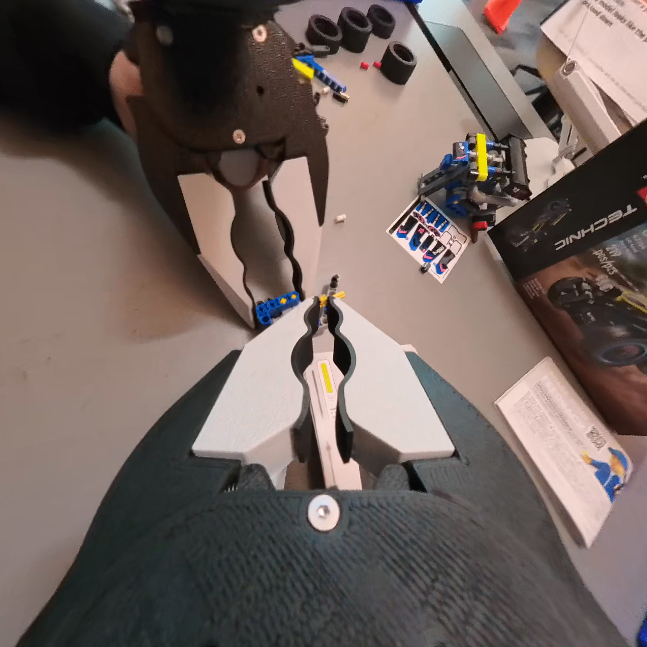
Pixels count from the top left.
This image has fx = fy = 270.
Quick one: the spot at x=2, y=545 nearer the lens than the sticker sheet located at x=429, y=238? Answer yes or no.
yes

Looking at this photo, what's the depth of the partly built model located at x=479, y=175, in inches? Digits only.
10.0

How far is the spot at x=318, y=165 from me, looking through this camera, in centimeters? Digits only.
16.2

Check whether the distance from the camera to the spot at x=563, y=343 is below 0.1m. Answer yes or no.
no

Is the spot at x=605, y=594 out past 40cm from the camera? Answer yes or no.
no

